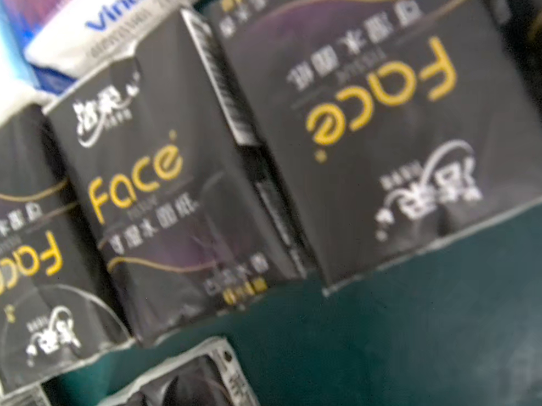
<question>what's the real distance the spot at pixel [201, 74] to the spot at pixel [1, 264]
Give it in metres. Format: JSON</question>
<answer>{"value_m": 0.069}</answer>
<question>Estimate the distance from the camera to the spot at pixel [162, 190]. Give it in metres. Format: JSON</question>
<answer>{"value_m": 0.082}</answer>
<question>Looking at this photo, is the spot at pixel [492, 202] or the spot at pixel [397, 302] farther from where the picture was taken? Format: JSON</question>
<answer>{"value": "spot at pixel [397, 302]"}</answer>
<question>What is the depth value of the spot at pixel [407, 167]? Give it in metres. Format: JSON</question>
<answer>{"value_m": 0.073}</answer>
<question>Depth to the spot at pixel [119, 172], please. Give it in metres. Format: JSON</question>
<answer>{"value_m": 0.084}</answer>
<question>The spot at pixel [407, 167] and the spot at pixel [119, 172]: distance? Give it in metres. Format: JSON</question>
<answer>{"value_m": 0.061}</answer>
